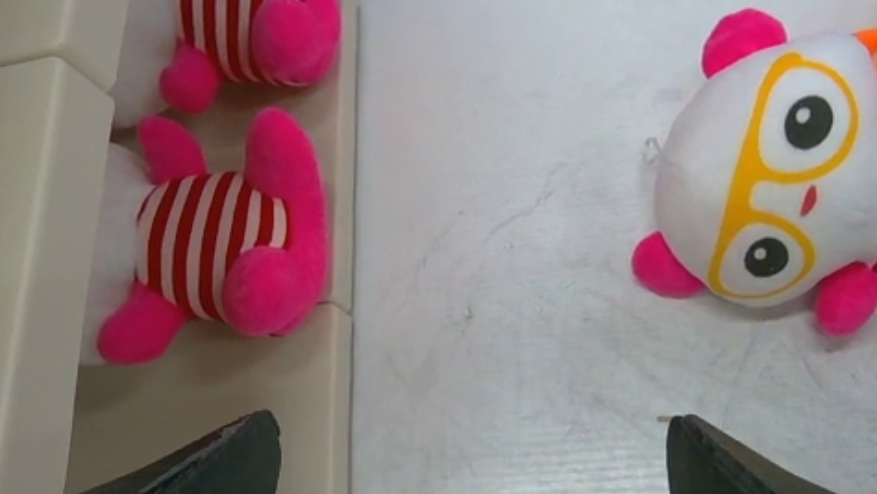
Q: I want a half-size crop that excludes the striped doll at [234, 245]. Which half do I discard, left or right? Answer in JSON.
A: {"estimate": "left"}
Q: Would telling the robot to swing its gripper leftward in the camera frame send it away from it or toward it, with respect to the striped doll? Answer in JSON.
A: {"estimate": "toward it"}
